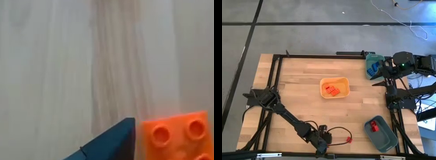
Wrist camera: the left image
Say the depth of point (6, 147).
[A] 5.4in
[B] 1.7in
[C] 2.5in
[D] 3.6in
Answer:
A
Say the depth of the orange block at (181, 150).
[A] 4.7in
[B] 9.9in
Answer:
A
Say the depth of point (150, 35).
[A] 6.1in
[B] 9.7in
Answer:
A
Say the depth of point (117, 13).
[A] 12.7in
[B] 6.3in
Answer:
B
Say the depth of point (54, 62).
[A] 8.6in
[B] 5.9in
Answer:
B
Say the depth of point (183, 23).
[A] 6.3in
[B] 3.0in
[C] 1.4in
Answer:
A
